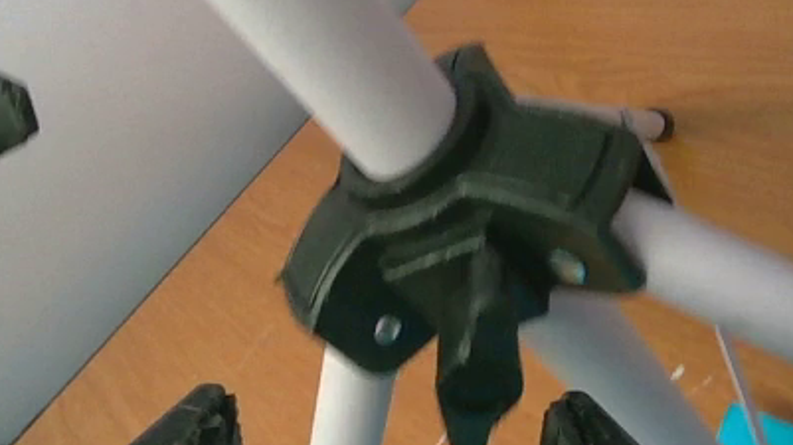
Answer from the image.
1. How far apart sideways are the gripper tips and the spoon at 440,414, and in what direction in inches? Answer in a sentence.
This image doesn't seem to have a spoon in it.
2. Find: distance between gripper tips and the black leg hub at 453,208. (in inches) Tell me briefly.
I estimate 1.2 in.
